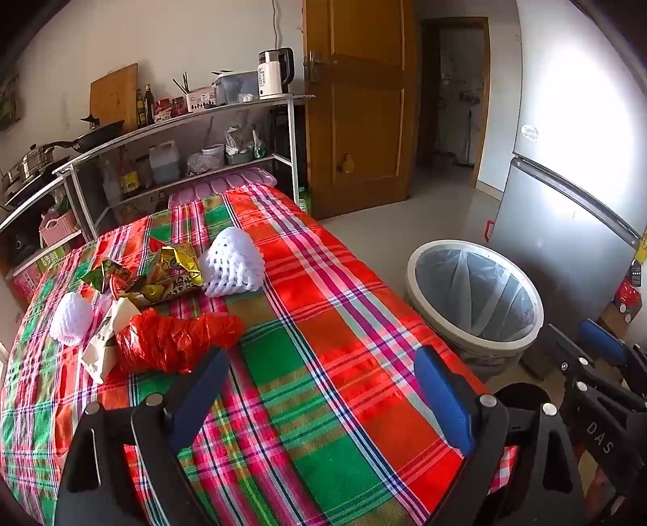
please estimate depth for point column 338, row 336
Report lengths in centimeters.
Approx. 20.8 cm.
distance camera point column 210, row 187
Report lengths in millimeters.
Approx. 1091 mm.
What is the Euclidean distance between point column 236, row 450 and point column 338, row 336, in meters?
Approx. 0.124 m.
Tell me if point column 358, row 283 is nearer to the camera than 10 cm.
No.
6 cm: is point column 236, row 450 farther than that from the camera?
Yes.
